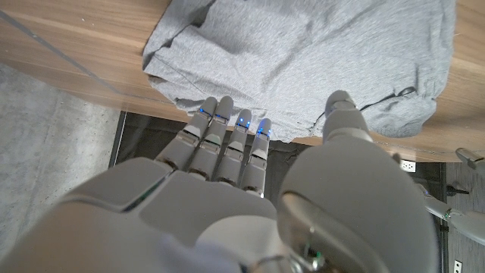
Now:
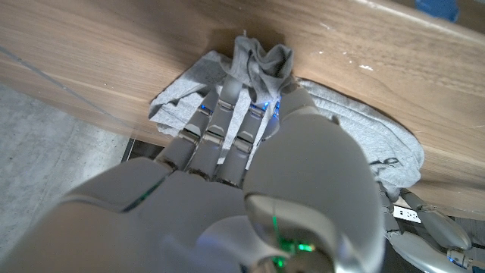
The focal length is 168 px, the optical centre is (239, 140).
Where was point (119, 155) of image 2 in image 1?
[112, 131]
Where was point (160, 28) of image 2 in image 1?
out of view
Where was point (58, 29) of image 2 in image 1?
out of view
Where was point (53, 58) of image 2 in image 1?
out of view
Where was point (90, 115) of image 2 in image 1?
[72, 71]
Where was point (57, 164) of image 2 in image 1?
[47, 140]
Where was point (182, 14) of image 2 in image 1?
out of view
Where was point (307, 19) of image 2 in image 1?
out of view
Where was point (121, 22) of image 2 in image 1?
out of view
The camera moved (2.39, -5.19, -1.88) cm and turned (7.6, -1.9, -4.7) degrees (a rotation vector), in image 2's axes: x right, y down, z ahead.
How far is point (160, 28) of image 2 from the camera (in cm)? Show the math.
Match in image 1: out of view, so can't triangulate
Depth ≈ 11.2 cm
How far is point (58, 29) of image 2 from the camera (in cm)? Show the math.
Match in image 1: out of view, so can't triangulate
Depth ≈ 13.5 cm
